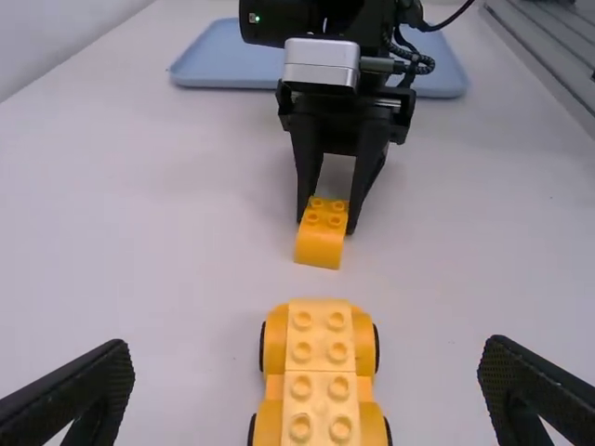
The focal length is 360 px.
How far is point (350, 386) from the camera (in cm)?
15.5
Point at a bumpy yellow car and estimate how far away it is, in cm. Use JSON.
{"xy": [319, 343], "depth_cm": 17.1}
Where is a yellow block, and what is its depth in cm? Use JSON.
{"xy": [323, 227], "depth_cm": 25.0}
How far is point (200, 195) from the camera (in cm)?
30.7
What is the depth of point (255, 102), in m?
0.429
